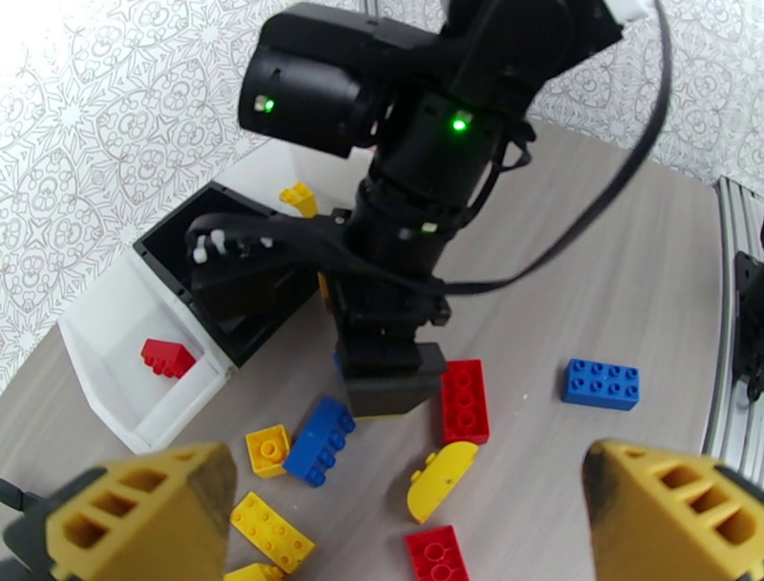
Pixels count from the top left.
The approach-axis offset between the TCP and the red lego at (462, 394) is 150 mm.
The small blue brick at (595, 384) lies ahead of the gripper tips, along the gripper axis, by 147 mm.
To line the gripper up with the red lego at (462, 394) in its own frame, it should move 43 mm to the right and 118 mm down.
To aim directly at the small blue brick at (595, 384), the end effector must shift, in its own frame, down.
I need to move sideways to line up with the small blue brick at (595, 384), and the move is 150 mm to the right.
